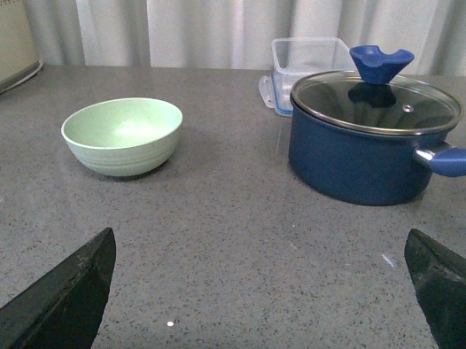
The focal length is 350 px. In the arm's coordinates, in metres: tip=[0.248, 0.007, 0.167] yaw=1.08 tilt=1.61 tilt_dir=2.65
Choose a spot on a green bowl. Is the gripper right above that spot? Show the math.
Green bowl: pixel (122, 135)
Spot straight below the gripper: below the image
Error right in the image ≈ -0.142 m
Error up in the image ≈ 0.336 m
Image right, in the arm's axes = (cos(yaw), sin(yaw)) = (cos(1.08), sin(1.08)) = (0.471, 0.882)
Image up, in the arm's axes = (-sin(yaw), cos(yaw)) = (-0.882, 0.471)
Move = error right × image right + error up × image up = -0.142 × (0.471, 0.882) + 0.336 × (-0.882, 0.471) = (-0.363, 0.033) m
Goal = tip + move = (0.248, 0.007) + (-0.363, 0.033) = (-0.115, 0.040) m
Length of the move = √((-0.363)² + 0.033²) = 0.364 m
Lined up (within 0.02 m)? 0.364 ≥ 0.02, so no
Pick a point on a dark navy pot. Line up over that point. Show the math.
Dark navy pot: pixel (374, 137)
Spot straight below the gripper: below the image
Error right in the image ≈ 0.124 m
Error up in the image ≈ 0.208 m
Image right, in the arm's axes = (cos(yaw), sin(yaw)) = (cos(1.08), sin(1.08)) = (0.471, 0.882)
Image up, in the arm's axes = (-sin(yaw), cos(yaw)) = (-0.882, 0.471)
Move = error right × image right + error up × image up = 0.124 × (0.471, 0.882) + 0.208 × (-0.882, 0.471) = (-0.125, 0.207) m
Goal = tip + move = (0.248, 0.007) + (-0.125, 0.207) = (0.123, 0.214) m
Length of the move = √((-0.125)² + 0.207²) = 0.242 m
Lined up before moving (within 0.02 m)? 0.242 ≥ 0.02, so no
